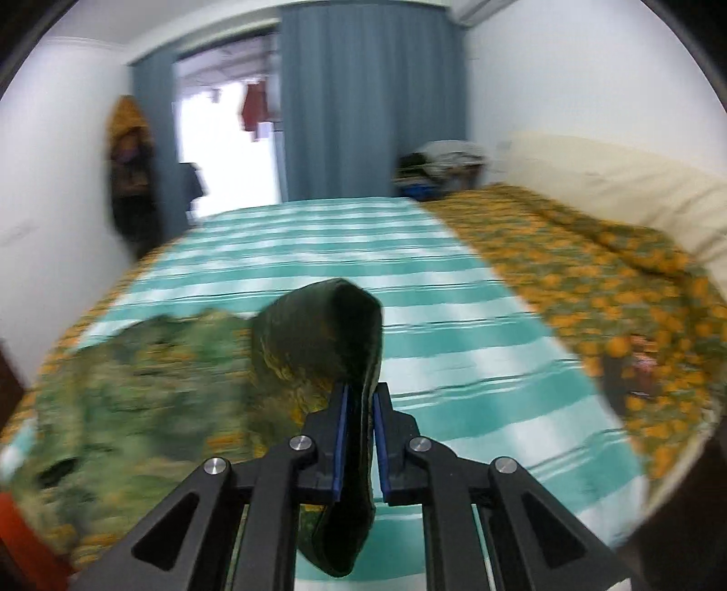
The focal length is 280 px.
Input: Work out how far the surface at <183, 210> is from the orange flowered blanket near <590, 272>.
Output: around 2.98m
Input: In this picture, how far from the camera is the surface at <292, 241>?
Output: around 1.03m
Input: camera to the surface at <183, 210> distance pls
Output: around 2.22m
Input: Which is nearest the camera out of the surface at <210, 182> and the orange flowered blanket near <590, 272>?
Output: the orange flowered blanket near <590, 272>
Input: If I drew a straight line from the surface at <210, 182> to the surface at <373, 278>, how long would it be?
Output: around 3.36m
